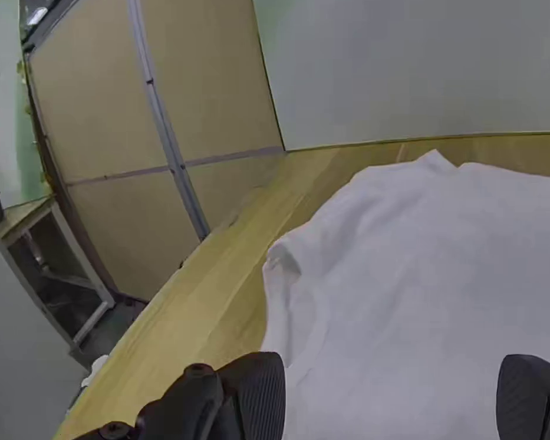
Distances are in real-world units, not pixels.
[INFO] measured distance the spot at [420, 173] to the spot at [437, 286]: 21.4 cm
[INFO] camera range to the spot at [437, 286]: 28.6 cm
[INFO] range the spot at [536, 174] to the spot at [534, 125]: 19.2 cm
